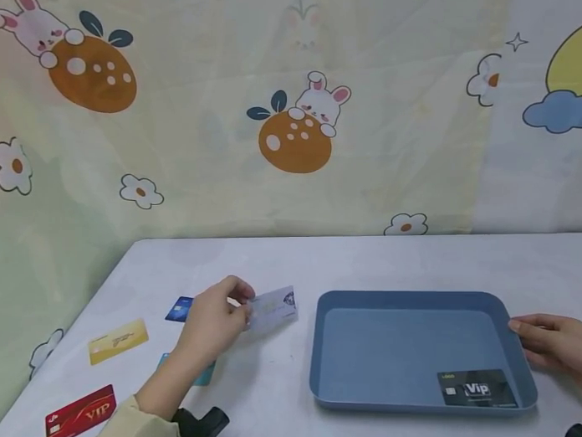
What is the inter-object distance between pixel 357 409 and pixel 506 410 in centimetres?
17.9

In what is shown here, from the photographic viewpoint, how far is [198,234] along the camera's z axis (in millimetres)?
837

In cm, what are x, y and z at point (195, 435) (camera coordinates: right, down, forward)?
(-10.4, 26.3, 44.6)

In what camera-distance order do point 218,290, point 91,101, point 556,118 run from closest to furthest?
point 218,290 → point 556,118 → point 91,101

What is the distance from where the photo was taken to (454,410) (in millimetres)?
481

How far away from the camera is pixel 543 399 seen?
1.525 feet

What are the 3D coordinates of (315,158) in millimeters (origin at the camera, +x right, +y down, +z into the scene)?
(44, -119, 690)

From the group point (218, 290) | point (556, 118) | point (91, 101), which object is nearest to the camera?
point (218, 290)

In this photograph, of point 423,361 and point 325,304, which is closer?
point 423,361

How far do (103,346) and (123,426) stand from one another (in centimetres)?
27.6

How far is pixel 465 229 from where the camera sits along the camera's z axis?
30.71 inches

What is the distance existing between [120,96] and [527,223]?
769 mm

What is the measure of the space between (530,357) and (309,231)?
0.443 m

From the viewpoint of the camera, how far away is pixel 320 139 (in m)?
0.664

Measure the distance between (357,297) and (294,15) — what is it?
0.465 metres

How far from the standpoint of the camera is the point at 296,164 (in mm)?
706

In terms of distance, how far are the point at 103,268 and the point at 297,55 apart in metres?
0.572

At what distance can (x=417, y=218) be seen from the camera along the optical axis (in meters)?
0.762

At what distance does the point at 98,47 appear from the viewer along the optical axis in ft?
1.945

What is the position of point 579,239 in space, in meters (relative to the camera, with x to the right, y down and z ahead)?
(0.523, 0.042, 0.683)

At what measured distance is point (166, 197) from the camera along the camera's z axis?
2.551ft

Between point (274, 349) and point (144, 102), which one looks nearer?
point (274, 349)

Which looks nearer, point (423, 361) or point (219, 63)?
point (423, 361)
